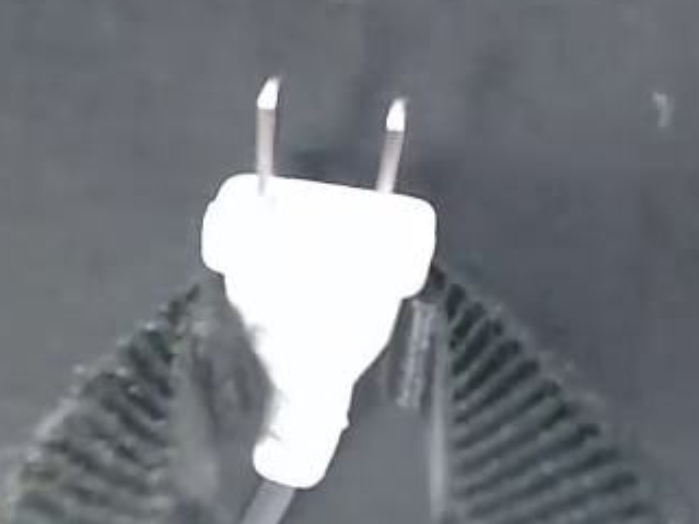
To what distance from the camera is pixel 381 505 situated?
0.473 ft

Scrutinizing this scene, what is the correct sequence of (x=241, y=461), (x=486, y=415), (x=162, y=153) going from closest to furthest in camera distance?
1. (x=486, y=415)
2. (x=162, y=153)
3. (x=241, y=461)

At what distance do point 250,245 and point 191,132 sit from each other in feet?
0.070

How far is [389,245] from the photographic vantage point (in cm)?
10.7

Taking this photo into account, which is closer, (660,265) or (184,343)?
(184,343)

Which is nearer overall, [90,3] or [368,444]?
[90,3]

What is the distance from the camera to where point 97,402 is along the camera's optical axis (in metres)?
0.100

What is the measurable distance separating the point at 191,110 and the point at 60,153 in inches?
0.65

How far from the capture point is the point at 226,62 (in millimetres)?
116

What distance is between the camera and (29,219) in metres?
0.123

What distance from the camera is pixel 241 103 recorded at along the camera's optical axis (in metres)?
0.118

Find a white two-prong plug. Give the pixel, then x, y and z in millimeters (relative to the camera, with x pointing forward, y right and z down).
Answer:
(320, 247), at (105, -3, -2)

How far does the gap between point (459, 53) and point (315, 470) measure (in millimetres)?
52

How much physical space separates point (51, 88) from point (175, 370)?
0.123 ft

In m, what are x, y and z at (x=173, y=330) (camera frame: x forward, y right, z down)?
(0.111, -0.019, 0.007)

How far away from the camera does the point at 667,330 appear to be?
13.5 cm

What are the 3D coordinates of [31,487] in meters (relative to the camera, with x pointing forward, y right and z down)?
(0.089, -0.027, 0.019)

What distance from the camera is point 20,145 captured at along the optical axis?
119 mm
